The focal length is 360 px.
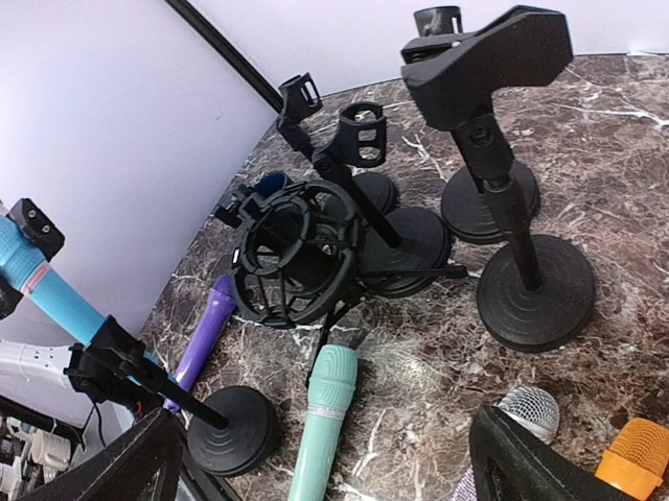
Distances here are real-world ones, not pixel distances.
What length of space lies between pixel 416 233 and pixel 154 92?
0.70 m

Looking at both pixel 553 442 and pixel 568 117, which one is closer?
pixel 553 442

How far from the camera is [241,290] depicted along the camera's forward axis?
0.23 metres

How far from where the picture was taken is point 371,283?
377mm

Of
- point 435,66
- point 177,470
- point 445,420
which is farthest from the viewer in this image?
point 445,420

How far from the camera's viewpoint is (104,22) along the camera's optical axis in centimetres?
59.2

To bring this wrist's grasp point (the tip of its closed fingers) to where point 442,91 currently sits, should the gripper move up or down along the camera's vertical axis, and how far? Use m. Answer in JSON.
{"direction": "up", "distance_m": 0.114}

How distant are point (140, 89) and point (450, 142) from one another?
678 mm

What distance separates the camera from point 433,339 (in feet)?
1.05

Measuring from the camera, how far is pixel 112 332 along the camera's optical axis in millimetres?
267

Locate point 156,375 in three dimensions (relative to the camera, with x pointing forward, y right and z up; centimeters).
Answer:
(27.4, -14.6, -10.7)

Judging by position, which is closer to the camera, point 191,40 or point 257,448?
point 257,448

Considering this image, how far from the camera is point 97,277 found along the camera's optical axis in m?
0.69

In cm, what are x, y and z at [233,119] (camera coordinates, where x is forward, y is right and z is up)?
(86.3, -23.6, 34.1)

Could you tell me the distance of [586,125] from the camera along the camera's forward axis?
12.56 inches

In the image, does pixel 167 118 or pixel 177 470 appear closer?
pixel 177 470

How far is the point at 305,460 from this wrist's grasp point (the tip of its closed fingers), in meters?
0.24

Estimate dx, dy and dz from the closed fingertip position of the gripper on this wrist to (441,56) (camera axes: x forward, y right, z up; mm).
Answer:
(31, 47, 131)

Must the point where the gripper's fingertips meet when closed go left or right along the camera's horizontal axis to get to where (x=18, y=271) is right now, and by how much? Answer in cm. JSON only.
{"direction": "left", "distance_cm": 24.7}

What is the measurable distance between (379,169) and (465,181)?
0.16 metres

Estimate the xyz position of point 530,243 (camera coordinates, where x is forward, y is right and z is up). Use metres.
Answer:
(0.219, 0.142, 0.005)

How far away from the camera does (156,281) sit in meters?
0.78

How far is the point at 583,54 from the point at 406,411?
21.87 inches

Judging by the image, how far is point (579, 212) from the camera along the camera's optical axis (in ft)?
0.93

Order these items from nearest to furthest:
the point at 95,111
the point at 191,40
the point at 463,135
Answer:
1. the point at 463,135
2. the point at 95,111
3. the point at 191,40

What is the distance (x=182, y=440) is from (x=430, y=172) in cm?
51.1

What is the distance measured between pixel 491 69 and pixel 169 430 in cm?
17.5
